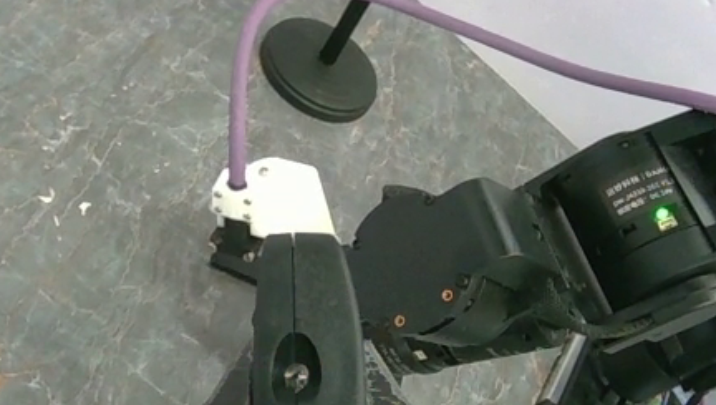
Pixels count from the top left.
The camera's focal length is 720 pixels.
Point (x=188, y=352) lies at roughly 455 mm from the camera.
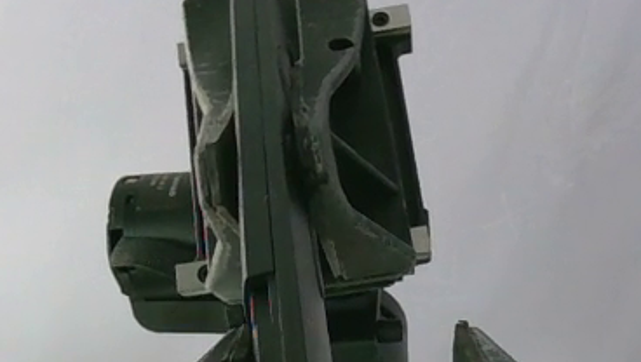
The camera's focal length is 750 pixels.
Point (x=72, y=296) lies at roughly 723 mm from the camera.
